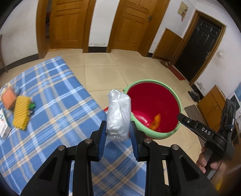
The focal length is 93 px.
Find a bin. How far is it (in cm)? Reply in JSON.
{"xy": [174, 93], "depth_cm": 34.6}
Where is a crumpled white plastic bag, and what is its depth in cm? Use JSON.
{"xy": [118, 116], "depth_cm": 11.5}
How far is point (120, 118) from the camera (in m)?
0.114
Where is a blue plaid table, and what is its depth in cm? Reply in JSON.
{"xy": [49, 96], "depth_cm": 19.7}
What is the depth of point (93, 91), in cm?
96.6
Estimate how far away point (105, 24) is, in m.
1.154
